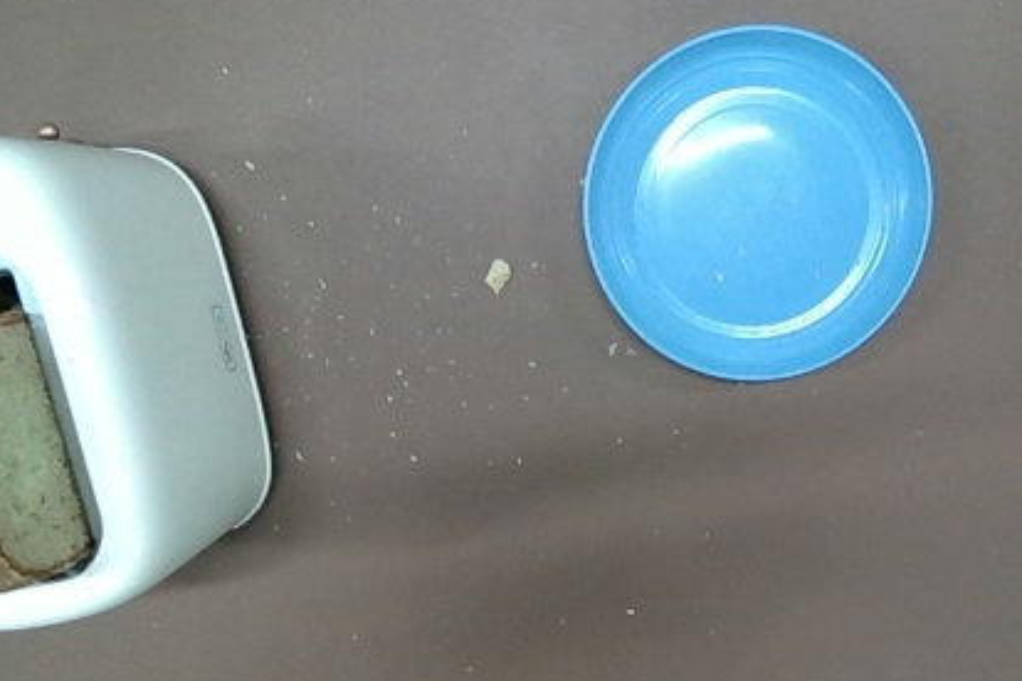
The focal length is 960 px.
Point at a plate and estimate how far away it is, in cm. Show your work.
Pixel: (759, 178)
Edge pixels: (757, 25), (757, 378)
Span in the image = 378 - 25 = 353 px
Real span ≈ 19.8 cm
Depth = focal length · real span / span in the image = 960 · 19.8 / 353 = 53.8 cm
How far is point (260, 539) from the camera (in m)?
0.595
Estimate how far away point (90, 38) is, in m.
0.544
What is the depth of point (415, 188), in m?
0.561
